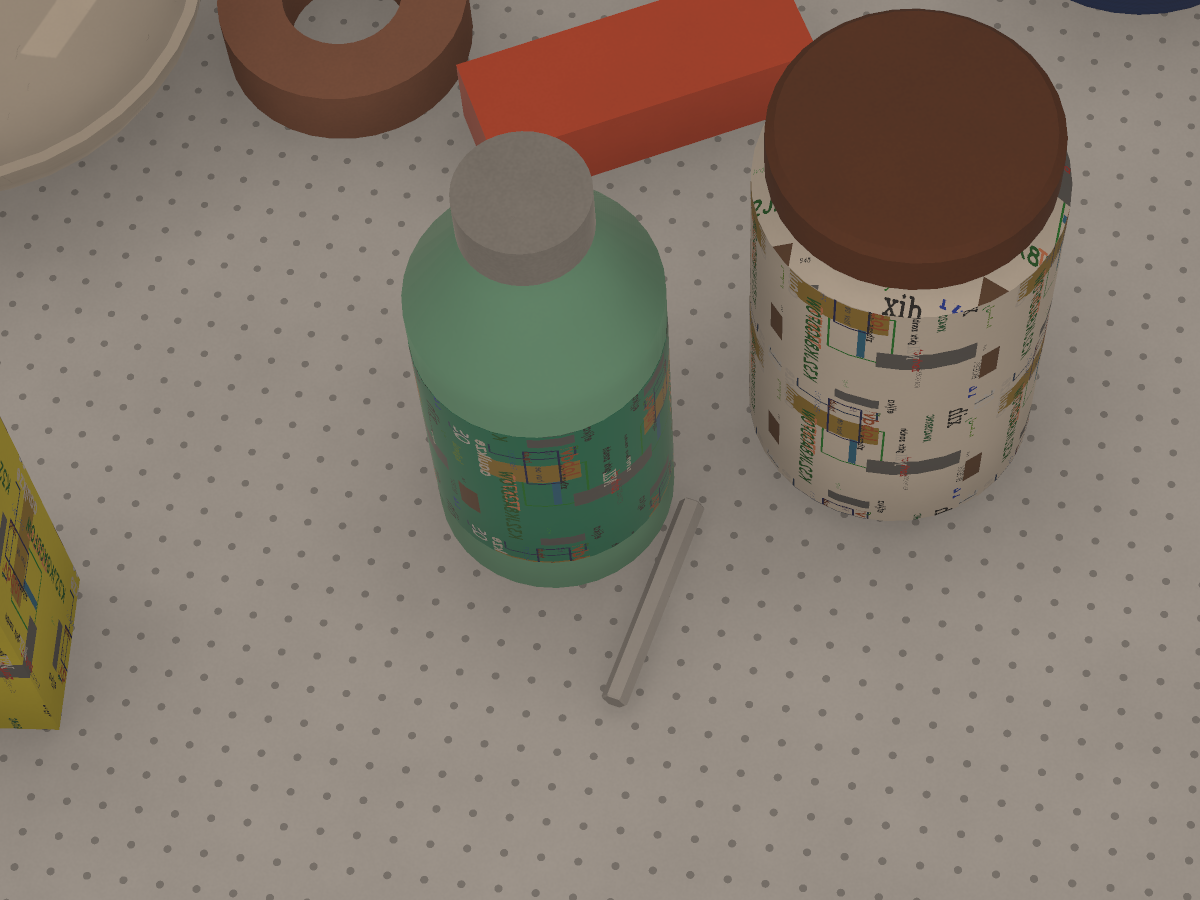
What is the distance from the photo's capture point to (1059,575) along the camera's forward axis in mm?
708

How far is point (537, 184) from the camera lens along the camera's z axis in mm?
604

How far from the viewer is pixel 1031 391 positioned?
693 mm

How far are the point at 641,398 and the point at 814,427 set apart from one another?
5.2 centimetres

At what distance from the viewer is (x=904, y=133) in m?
0.617

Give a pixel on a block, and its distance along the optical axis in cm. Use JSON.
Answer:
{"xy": [638, 78], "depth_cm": 74.9}

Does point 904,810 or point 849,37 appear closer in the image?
point 849,37

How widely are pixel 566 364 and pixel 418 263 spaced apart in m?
0.042

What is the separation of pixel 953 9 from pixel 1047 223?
0.174 meters

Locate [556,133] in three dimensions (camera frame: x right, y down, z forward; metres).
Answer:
(-0.011, -0.081, 0.743)

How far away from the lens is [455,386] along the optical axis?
630mm

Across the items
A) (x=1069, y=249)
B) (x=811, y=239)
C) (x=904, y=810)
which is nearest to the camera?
(x=811, y=239)

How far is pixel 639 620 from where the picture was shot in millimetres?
701

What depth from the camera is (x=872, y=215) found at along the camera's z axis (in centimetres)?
60.8

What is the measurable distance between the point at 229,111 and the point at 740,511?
0.593 feet

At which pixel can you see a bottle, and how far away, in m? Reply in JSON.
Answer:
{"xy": [542, 366], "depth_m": 0.622}

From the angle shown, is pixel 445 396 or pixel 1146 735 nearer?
pixel 445 396

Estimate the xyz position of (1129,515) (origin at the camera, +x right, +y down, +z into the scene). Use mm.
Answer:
(130, 16, 714)

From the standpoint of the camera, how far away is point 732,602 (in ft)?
2.323
